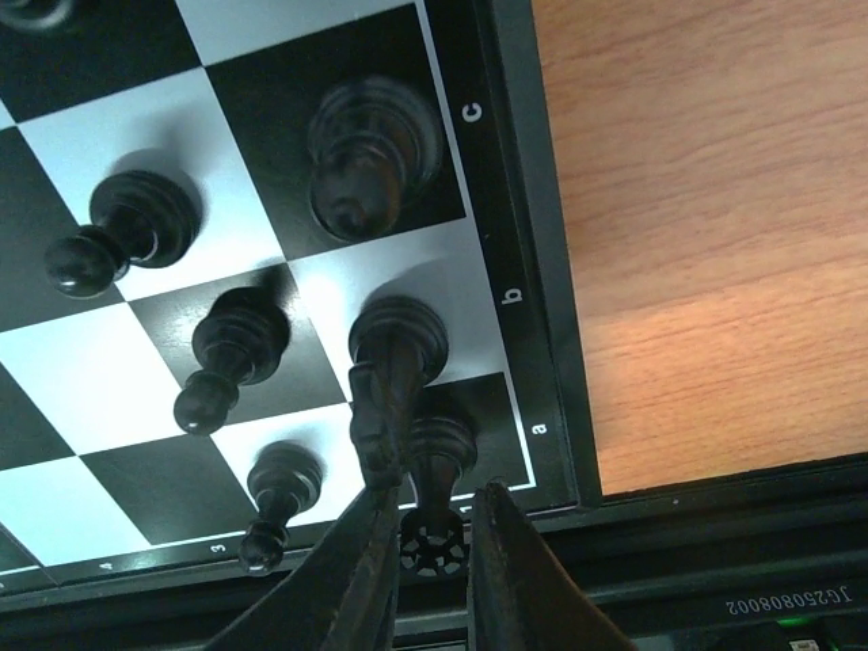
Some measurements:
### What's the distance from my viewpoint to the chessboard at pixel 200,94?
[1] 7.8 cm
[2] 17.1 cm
1

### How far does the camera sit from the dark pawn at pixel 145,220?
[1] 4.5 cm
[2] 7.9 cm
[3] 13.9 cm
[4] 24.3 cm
2

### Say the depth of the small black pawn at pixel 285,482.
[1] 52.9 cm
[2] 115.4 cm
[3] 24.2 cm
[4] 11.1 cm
4

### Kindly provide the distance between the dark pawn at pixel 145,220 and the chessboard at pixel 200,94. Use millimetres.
20 mm.

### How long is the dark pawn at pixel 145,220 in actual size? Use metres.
0.023 m.

